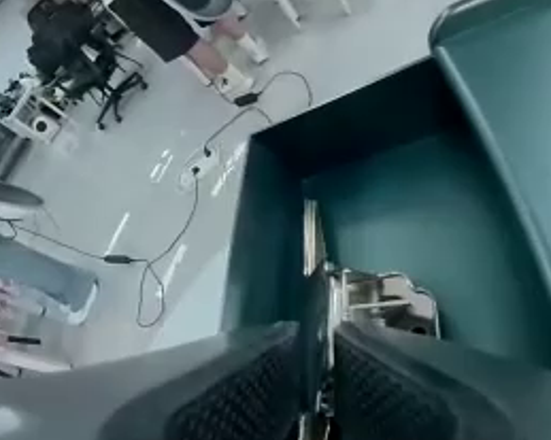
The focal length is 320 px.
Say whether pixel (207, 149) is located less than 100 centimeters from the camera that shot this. no
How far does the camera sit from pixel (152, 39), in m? 1.291 meters
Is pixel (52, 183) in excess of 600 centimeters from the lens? no
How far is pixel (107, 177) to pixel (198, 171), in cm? 106.9 centimeters
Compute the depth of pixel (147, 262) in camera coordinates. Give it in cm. 148.2 centimeters
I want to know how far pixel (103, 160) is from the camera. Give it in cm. 242.4 centimeters
